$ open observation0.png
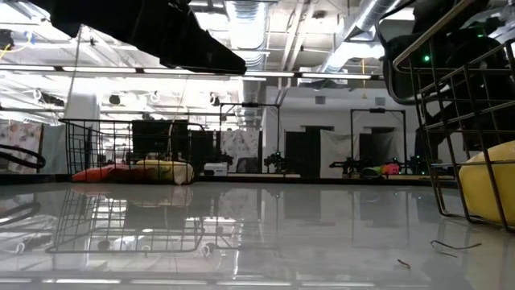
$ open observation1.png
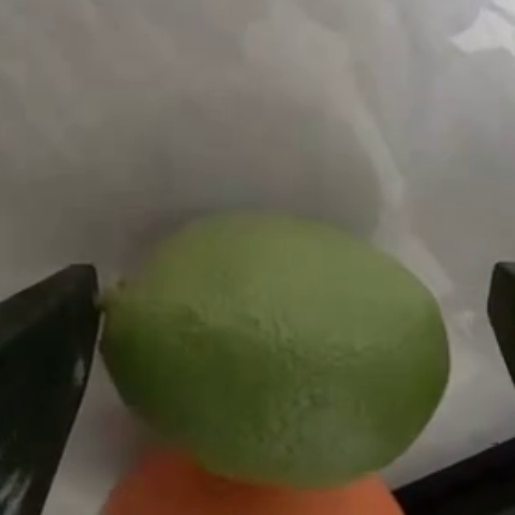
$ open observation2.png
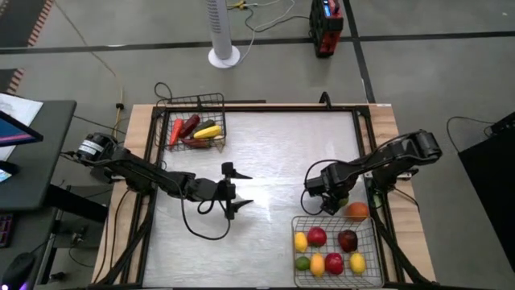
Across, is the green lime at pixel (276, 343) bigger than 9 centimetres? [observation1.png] No
